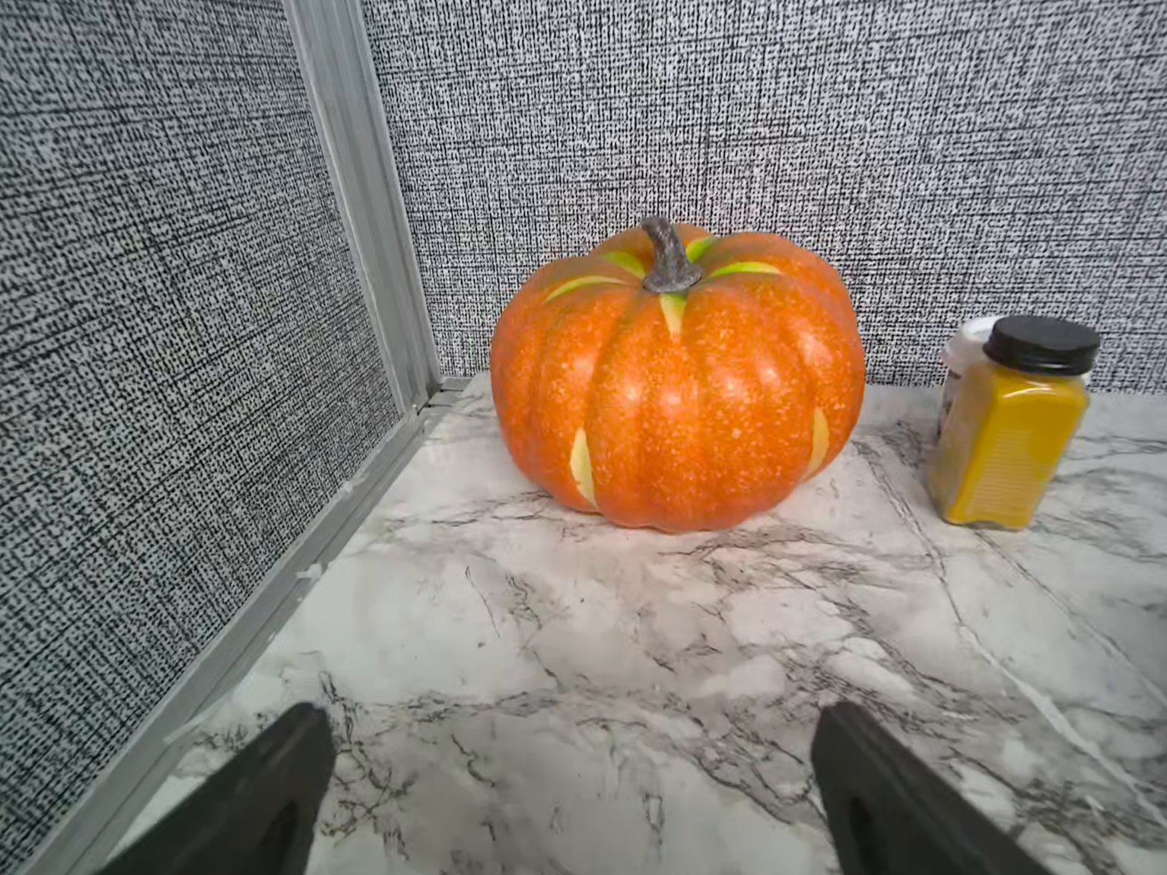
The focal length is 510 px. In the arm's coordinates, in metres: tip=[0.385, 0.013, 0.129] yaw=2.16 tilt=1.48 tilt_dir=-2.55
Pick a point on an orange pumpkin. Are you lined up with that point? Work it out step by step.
Orange pumpkin: at (678, 391)
Going straight down, the gripper lands: below the image
Gap right in the image ≈ 0.053 m
Gap up in the image ≈ 0.156 m
Image right, in the arm's axes = (cos(yaw), sin(yaw)) = (cos(2.16), sin(2.16)) = (-0.556, 0.831)
Image up, in the arm's axes = (-sin(yaw), cos(yaw)) = (-0.831, -0.556)
Move = gap right · image right + gap up · image up = 0.053 · (-0.556, 0.831) + 0.156 · (-0.831, -0.556) = (-0.159, -0.043) m
Target = tip + move = (0.385, 0.013) + (-0.159, -0.043) = (0.226, -0.030) m
Length of the move = √((-0.159)² + (-0.043)²) = 0.165 m
Lined up (within 0.02 m)? 0.165 ≥ 0.02, so no
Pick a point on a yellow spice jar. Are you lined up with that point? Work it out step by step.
Yellow spice jar: at (1010, 430)
Going straight down, the gripper lands: below the image
Gap right in the image ≈ 0.223 m
Gap up in the image ≈ 0.165 m
Image right, in the arm's axes = (cos(yaw), sin(yaw)) = (cos(2.16), sin(2.16)) = (-0.556, 0.831)
Image up, in the arm's axes = (-sin(yaw), cos(yaw)) = (-0.831, -0.556)
Move = gap right · image right + gap up · image up = 0.223 · (-0.556, 0.831) + 0.165 · (-0.831, -0.556) = (-0.261, 0.094) m
Target = tip + move = (0.385, 0.013) + (-0.261, 0.094) = (0.124, 0.107) m
Length of the move = √((-0.261)² + 0.094²) = 0.277 m
Lined up (within 0.02 m)? 0.277 ≥ 0.02, so no
